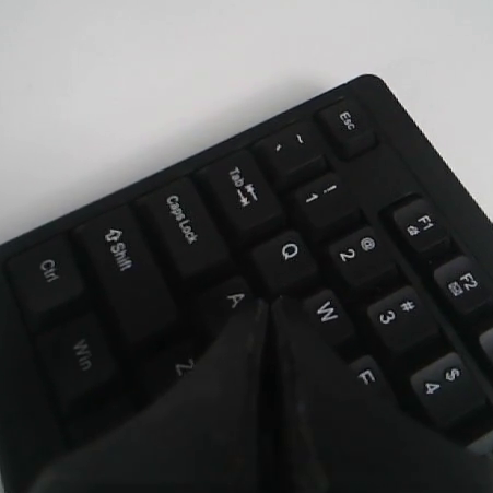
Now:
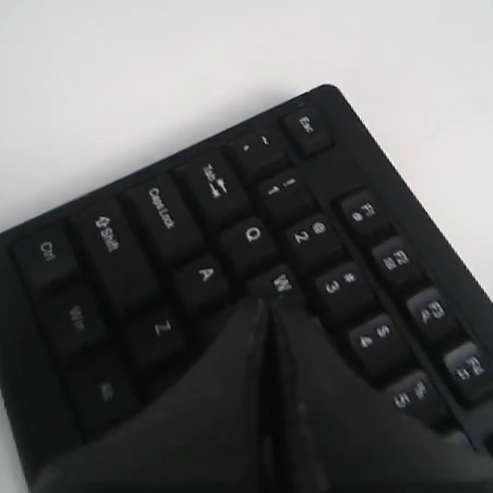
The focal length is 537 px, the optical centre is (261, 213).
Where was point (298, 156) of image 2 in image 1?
[341, 159]
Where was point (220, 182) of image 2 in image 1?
[249, 188]
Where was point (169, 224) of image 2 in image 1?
[191, 238]
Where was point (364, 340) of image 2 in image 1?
[430, 386]
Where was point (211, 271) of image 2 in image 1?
[241, 297]
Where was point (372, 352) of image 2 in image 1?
[439, 400]
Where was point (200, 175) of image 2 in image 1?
[226, 180]
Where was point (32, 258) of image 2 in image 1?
[30, 279]
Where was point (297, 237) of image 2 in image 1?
[343, 255]
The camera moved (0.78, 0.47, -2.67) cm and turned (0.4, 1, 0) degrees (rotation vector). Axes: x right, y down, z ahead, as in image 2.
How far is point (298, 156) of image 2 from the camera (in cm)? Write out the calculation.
Match in image 1: (341, 159)
Lens distortion: small
Corrected for the turn = (341, 159) rotated by (-0.4, -1, 0) degrees = (331, 163)
Parallax in x = 331 − 298 = 33 px
Pixels from centre = 331 − 261 = 70 px
Depth = (focal length × move right − pixels from centre × move ahead) ÷ parallax = (537 × 0.78 − 70 × (-2.67)) ÷ 33 = (418.86 − (-186.9)) ÷ 33 = 605.76 ÷ 33 = 18.4 cm
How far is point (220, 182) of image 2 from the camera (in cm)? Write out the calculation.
Match in image 1: (249, 188)
Lens distortion: small
Corrected for the turn = (249, 188) rotated by (-0.4, -1, 0) degrees = (240, 192)
Parallax in x = 240 − 220 = 20 px
Pixels from centre = 240 − 261 = -21 px
Depth = (focal length × move right − pixels from centre × move ahead) ÷ parallax = (537 × 0.78 − (-21) × (-2.67)) ÷ 20 = (418.86 − 56.07) ÷ 20 = 362.79 ÷ 20 = 18.1 cm
